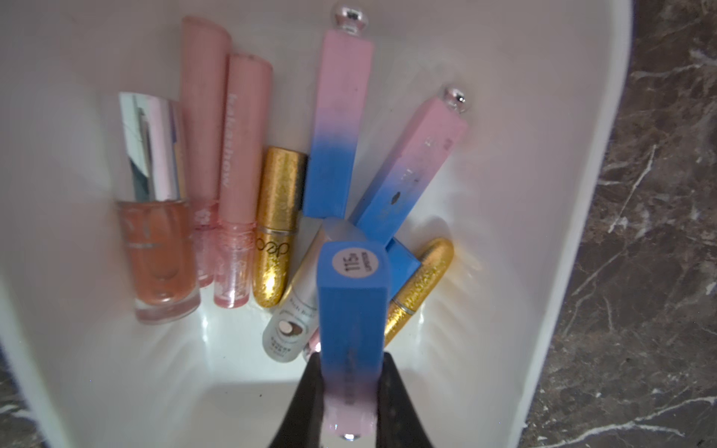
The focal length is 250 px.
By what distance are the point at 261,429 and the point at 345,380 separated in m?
0.12

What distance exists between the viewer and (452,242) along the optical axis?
0.14 metres

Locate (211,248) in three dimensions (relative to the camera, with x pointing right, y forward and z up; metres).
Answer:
(-0.064, 0.116, -0.011)

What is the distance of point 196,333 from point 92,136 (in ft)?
0.33

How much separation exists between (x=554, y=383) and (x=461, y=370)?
5.50 inches

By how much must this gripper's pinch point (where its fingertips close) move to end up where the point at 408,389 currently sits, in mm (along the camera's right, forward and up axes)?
(40, 76, -56)

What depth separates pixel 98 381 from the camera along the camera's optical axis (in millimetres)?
85

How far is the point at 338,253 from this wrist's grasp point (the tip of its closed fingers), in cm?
4.8

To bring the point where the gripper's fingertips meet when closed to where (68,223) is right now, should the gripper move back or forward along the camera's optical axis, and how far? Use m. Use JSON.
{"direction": "back", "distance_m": 0.021}

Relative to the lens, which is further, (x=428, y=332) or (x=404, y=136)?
(x=428, y=332)

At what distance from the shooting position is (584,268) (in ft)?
0.58

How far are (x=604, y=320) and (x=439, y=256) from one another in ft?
0.56

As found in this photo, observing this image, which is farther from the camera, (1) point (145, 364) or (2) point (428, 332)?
(2) point (428, 332)

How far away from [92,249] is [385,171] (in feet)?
0.36

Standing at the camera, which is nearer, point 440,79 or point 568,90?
point 568,90

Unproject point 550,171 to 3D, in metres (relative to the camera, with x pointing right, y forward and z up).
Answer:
(0.067, 0.085, 0.016)

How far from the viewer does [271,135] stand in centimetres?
11.6

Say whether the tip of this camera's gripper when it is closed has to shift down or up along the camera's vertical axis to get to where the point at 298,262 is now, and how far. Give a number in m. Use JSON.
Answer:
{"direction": "up", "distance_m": 0.033}

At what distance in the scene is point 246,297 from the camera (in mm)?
125

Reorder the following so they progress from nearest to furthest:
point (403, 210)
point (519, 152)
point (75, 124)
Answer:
point (75, 124)
point (519, 152)
point (403, 210)

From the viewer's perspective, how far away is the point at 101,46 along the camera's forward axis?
0.08 metres

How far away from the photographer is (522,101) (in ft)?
0.30

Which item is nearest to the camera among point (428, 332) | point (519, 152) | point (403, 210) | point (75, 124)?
point (75, 124)

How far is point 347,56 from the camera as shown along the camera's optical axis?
0.10m

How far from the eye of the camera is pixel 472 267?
12.4cm

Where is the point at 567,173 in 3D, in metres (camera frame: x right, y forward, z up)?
(0.069, 0.079, 0.015)

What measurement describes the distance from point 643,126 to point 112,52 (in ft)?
0.87
